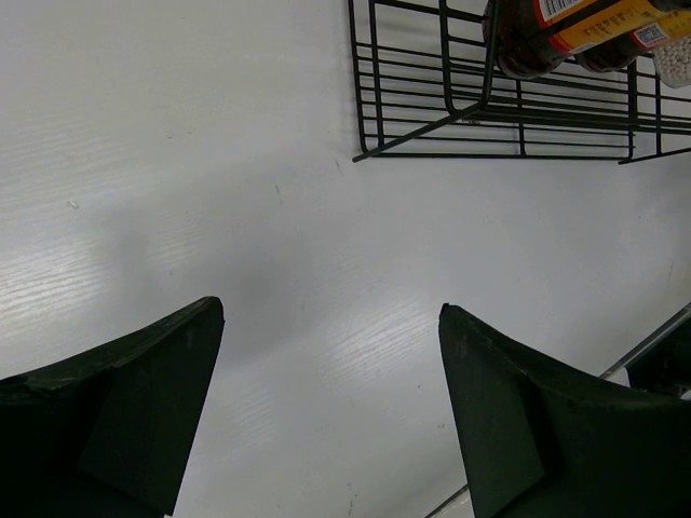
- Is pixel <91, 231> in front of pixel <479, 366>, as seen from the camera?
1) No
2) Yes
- 1) No
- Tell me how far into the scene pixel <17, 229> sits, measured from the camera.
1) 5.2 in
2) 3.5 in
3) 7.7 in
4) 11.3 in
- 4) 11.3 in
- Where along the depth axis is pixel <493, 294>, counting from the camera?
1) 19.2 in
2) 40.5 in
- 1) 19.2 in
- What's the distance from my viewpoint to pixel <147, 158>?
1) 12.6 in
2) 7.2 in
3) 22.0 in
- 1) 12.6 in
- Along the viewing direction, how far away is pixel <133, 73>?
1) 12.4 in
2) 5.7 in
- 1) 12.4 in
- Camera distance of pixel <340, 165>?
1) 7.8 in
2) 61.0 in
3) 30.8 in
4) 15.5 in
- 4) 15.5 in
